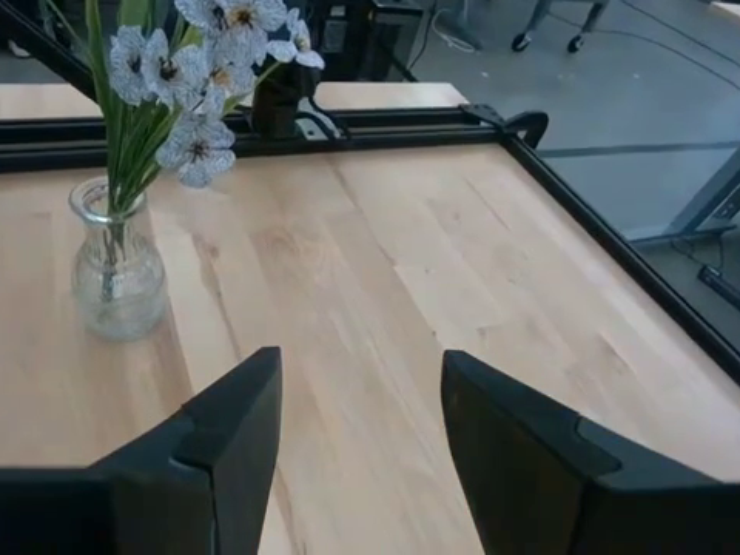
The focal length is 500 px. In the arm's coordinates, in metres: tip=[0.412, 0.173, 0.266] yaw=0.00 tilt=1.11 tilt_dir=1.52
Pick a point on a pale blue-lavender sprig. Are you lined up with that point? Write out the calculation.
Pale blue-lavender sprig: at (201, 77)
Where the gripper would land if it went straight down: below the picture
Offset right in the picture: about -0.061 m
Offset up in the picture: about 0.155 m
Picture right, in the arm's axes = (cos(yaw), sin(yaw)) = (cos(0.00), sin(0.00)) = (1.000, 0.000)
Picture up, in the arm's axes = (-sin(yaw), cos(yaw)) = (0.000, 1.000)
Move = offset right * picture right + offset up * picture up = -0.061 * (1.000, 0.000) + 0.155 * (0.000, 1.000) = (-0.061, 0.155) m
Goal = tip + move = (0.412, 0.173) + (-0.061, 0.155) = (0.351, 0.328) m
Distance to move = sqrt((-0.061)^2 + 0.155^2) = 0.167 m
Lined up (within 0.02 m)? 0.167 >= 0.02, so no
